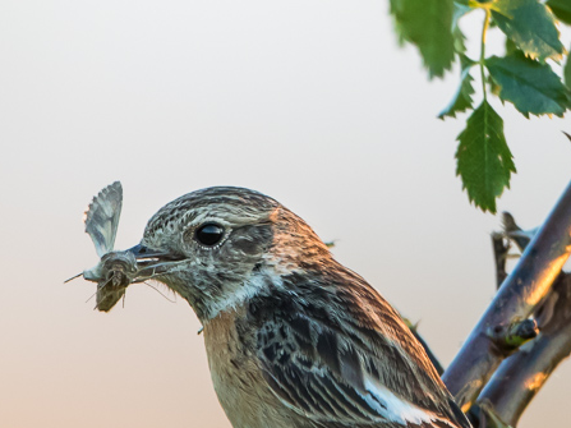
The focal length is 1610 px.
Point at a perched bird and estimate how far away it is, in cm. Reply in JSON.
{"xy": [340, 395], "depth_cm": 30.6}
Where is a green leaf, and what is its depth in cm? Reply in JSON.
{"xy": [483, 157], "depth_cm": 27.3}
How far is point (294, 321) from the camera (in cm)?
31.5
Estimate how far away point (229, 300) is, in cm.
32.2
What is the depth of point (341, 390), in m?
0.307
